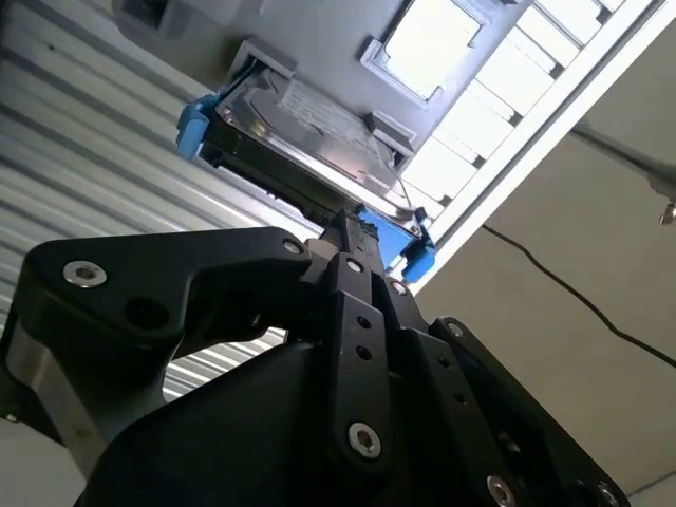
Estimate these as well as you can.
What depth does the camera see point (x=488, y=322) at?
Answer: About 145 centimeters
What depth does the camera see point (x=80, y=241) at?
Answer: About 8 centimeters
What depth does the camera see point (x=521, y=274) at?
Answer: About 133 centimeters
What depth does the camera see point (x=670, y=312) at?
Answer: About 144 centimeters
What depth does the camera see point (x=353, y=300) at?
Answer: About 10 centimeters
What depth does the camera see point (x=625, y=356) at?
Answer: About 155 centimeters
